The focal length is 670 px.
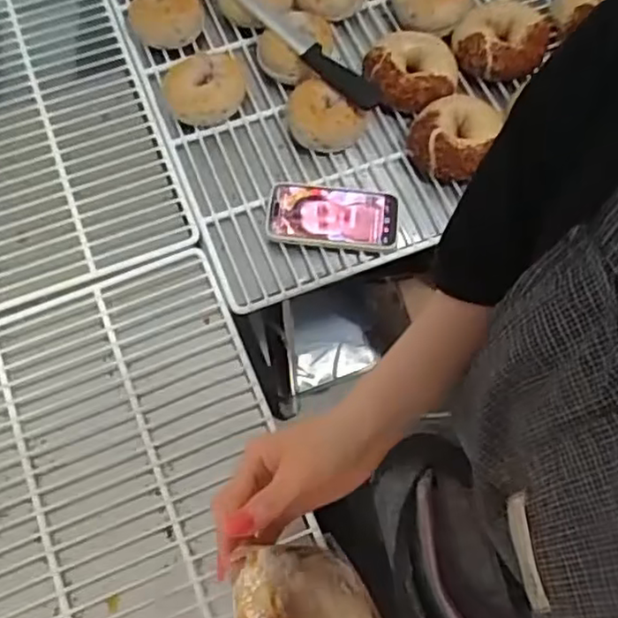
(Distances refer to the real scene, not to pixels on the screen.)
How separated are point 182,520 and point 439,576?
0.885ft

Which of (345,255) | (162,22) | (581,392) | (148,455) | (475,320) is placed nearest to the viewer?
(581,392)

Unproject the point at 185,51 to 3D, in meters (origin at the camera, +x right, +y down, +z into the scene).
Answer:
(-0.154, -0.321, 0.849)

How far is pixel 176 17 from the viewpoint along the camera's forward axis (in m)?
0.826

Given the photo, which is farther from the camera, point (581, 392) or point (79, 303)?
point (79, 303)

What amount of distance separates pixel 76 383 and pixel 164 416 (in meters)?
0.103

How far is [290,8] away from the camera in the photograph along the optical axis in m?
0.830

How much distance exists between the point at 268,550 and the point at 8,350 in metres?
0.461

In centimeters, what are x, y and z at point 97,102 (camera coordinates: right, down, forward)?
(-26.1, -25.4, 83.6)

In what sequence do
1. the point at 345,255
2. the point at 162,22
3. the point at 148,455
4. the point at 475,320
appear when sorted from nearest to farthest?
the point at 475,320
the point at 148,455
the point at 345,255
the point at 162,22

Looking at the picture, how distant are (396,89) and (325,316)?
558 mm

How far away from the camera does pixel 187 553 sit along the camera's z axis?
24.86 inches

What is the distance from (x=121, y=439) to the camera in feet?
2.247

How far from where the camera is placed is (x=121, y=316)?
0.733m

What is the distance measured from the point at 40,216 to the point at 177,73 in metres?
0.228

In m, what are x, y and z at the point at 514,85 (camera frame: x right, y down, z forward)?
(0.247, -0.269, 0.819)

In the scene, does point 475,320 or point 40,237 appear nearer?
point 475,320

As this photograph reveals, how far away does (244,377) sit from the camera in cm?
70.3

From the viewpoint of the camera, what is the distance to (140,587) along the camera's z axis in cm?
62.1

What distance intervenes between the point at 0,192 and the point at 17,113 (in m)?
0.114

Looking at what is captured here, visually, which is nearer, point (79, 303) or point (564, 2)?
point (79, 303)

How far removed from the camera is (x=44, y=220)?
2.531 ft

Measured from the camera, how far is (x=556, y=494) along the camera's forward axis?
1.079 feet
